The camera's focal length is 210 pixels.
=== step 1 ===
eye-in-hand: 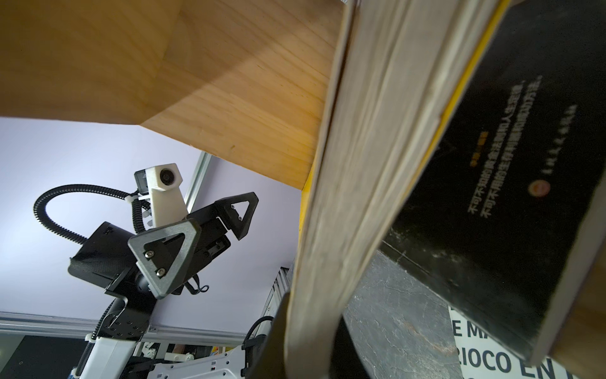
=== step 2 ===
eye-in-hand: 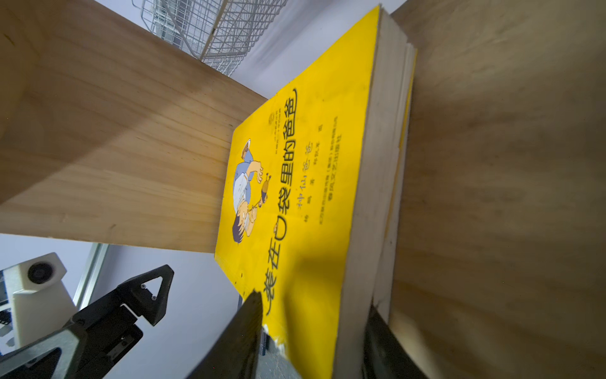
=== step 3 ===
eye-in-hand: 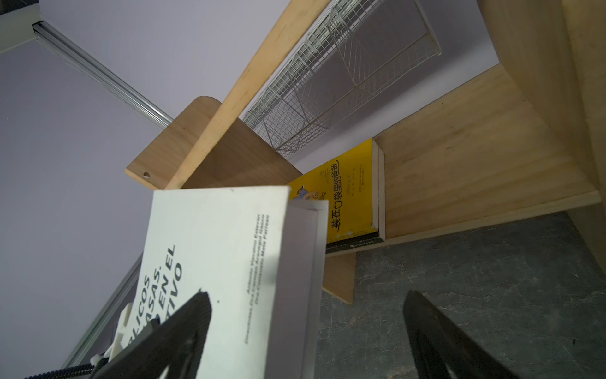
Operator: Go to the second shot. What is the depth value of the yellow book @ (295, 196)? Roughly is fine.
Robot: 11 centimeters
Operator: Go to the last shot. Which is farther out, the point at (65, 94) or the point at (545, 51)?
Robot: the point at (65, 94)
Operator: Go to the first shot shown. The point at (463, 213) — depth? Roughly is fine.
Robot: 11 centimeters
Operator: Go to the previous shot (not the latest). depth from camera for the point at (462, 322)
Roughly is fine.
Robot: 8 centimeters
